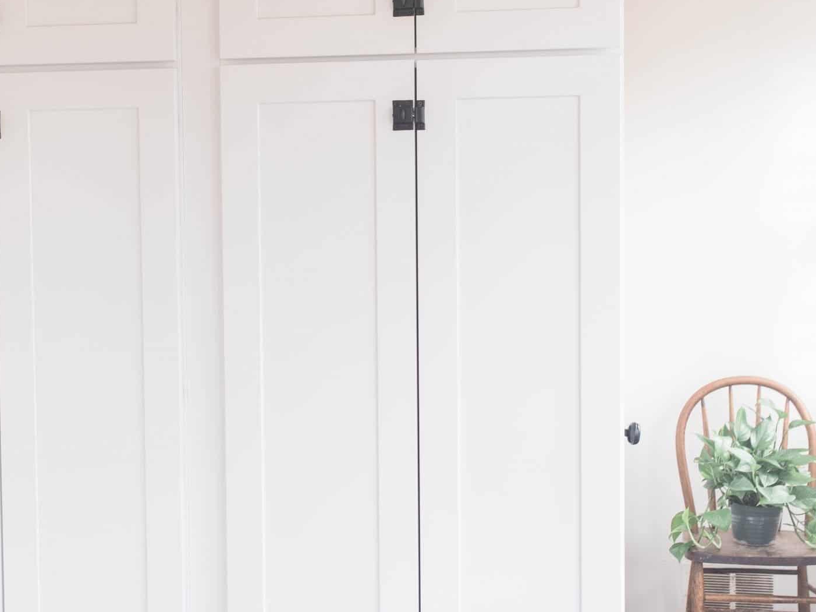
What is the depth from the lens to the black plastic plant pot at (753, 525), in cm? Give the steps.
Edge pixels: (730, 525), (780, 525)
Physical span parallel to the image plane ≈ 14.0 cm
Span in pixels = 780 - 730 = 50 px
Focal length ≈ 1050 px
Distance = focal length × physical span / span in pixels = 1050 × 14.0 / 50 = 294.0 cm
